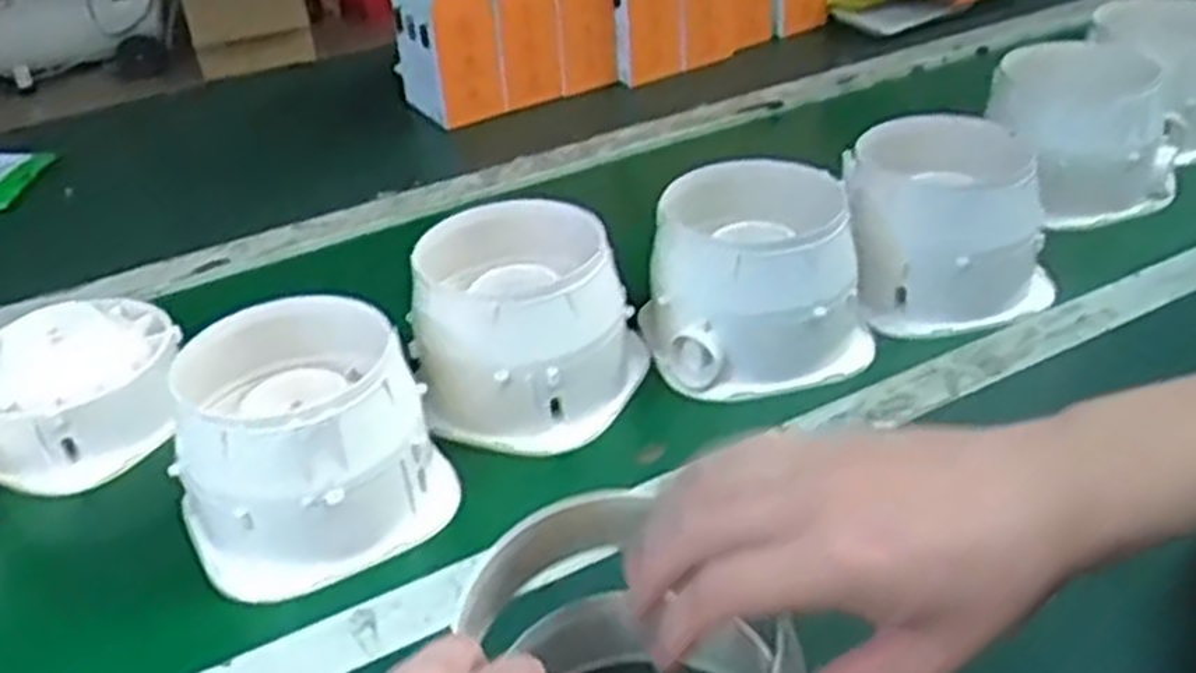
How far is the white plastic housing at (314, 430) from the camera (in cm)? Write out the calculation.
Endpoints: (241, 309), (347, 578)
True size ≈ 15.4 cm
Apparent size = √((347 - 241)² + (578 - 309)²) = 289 px
Focal length ≈ 1110 px
Depth = focal length · true size / apparent size = 1110 · 15.4 / 289 = 59.1 cm
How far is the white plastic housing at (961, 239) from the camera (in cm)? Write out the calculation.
Endpoints: (946, 113), (946, 336)
True size ≈ 15.2 cm
Apparent size = 336 - 113 = 223 px
Depth = focal length · true size / apparent size = 1110 · 15.2 / 223 = 75.7 cm
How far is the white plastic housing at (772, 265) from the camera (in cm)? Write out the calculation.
Endpoints: (757, 158), (757, 399)
True size ≈ 15.4 cm
Apparent size = 399 - 158 = 241 px
Depth = focal length · true size / apparent size = 1110 · 15.4 / 241 = 70.9 cm
